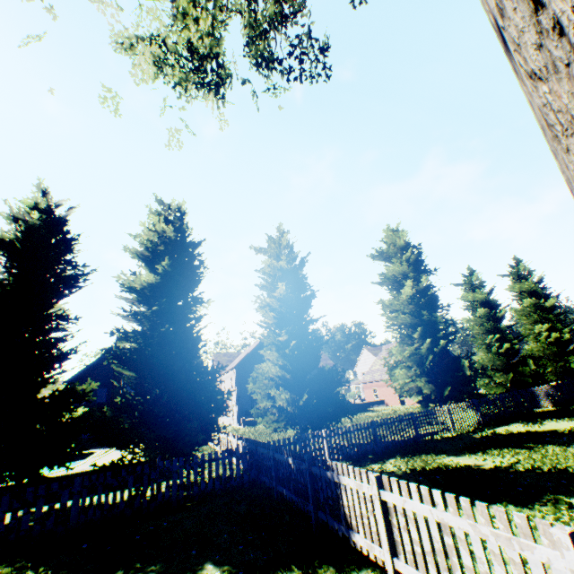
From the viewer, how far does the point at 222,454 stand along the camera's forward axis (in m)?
9.53

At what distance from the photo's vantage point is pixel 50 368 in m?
11.1

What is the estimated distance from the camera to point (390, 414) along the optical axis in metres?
26.0

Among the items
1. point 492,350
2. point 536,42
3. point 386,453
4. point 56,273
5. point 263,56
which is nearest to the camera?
point 536,42

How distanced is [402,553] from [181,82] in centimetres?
1223

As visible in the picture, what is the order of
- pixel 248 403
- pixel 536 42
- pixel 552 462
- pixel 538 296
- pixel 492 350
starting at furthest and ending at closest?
pixel 248 403, pixel 538 296, pixel 492 350, pixel 552 462, pixel 536 42

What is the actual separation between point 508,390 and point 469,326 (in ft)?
17.0

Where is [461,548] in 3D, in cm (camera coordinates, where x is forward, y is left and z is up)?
(315, -192, -287)

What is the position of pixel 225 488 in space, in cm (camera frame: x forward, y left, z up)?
(920, 197, -646)

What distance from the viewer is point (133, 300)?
1194cm

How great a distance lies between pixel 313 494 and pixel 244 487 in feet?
14.2

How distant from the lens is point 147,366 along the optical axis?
1027cm

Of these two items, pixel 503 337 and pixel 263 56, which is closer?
pixel 263 56

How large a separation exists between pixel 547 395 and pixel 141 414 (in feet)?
78.1

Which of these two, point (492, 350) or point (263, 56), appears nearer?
point (263, 56)

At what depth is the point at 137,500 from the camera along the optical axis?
8203mm

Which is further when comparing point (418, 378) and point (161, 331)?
point (418, 378)

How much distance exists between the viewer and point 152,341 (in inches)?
420

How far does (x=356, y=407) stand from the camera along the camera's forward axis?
37.9 m

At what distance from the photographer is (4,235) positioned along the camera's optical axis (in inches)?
414

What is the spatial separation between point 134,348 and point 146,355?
67 cm

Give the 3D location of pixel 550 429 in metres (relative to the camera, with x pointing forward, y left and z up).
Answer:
(12.72, -11.67, -6.30)

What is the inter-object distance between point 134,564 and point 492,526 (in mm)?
6427
